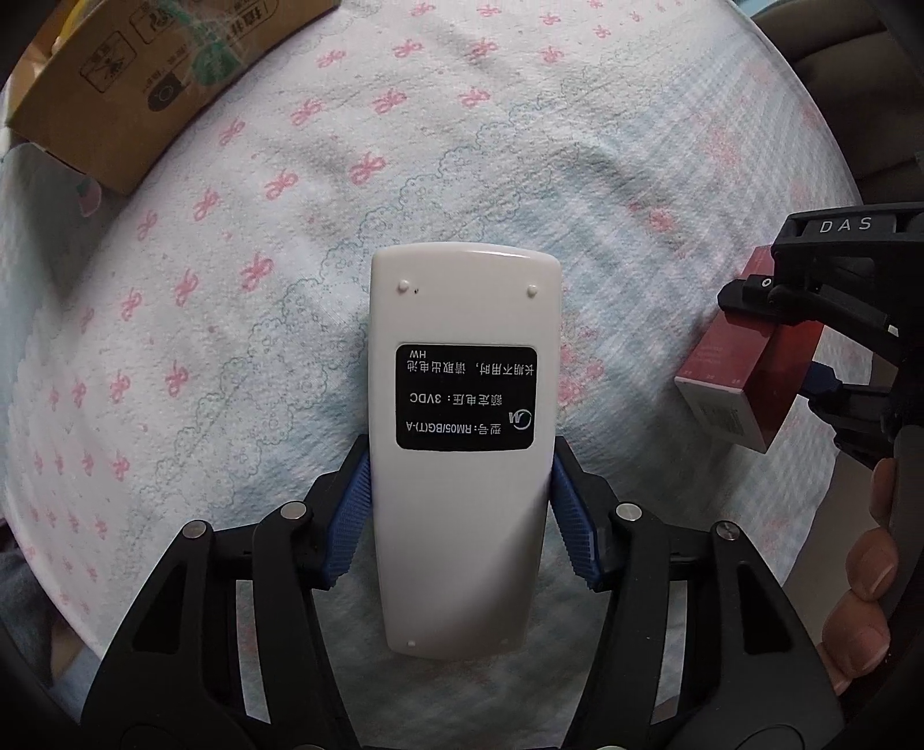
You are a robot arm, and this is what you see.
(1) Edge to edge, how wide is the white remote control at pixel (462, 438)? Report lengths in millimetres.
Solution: 55 mm.
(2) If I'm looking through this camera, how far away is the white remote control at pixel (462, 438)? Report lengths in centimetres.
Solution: 10.1 cm.
